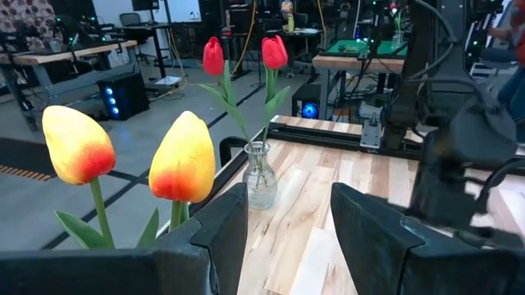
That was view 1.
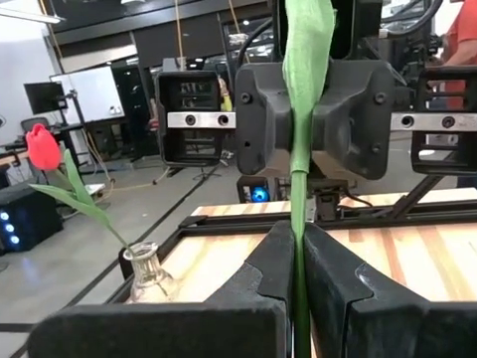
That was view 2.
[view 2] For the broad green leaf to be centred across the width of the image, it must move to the right.
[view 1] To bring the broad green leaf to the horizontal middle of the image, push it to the right.
